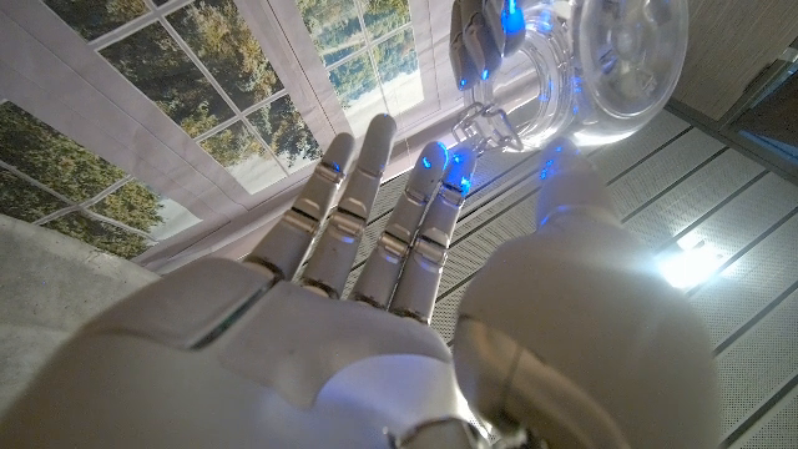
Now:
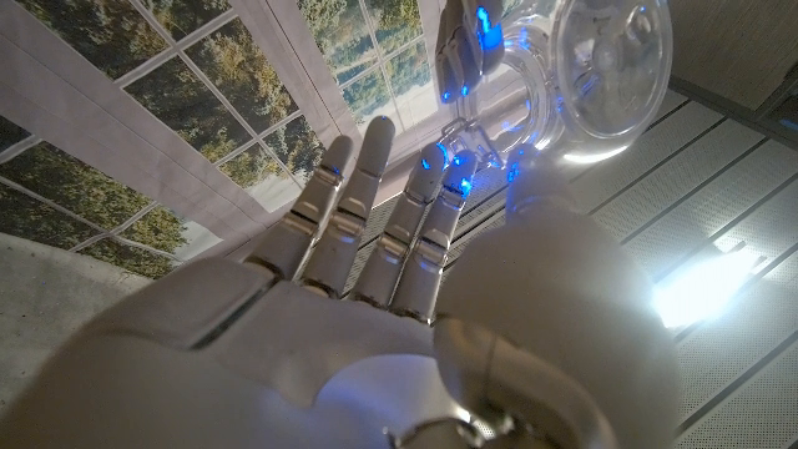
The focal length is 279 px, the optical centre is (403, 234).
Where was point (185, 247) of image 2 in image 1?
[161, 226]
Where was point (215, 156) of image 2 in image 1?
[195, 131]
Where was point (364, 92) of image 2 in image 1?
[351, 76]
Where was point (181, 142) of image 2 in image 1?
[160, 114]
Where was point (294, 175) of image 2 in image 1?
[278, 156]
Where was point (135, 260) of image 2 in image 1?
[106, 237]
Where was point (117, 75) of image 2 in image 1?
[92, 36]
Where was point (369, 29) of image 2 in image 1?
[357, 11]
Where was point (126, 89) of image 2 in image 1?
[101, 52]
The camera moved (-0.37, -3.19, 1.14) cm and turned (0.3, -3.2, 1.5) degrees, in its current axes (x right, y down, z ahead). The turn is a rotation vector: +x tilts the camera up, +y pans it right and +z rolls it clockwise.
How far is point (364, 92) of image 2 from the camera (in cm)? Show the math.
Match in image 1: (351, 76)
Lens distortion: small, but non-square pixels can throw off triangulation
Depth ≈ 67.9 cm
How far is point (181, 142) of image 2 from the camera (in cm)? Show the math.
Match in image 1: (160, 114)
Lens distortion: small, but non-square pixels can throw off triangulation
Depth ≈ 57.5 cm
